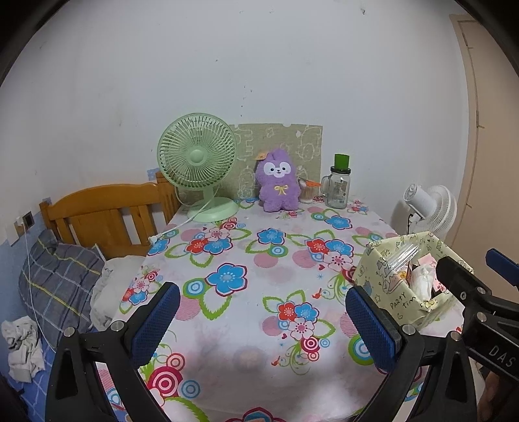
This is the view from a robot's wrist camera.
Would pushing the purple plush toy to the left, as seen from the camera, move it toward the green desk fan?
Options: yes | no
yes
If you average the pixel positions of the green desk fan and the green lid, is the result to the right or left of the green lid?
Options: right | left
left
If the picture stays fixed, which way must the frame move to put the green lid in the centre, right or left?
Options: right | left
right
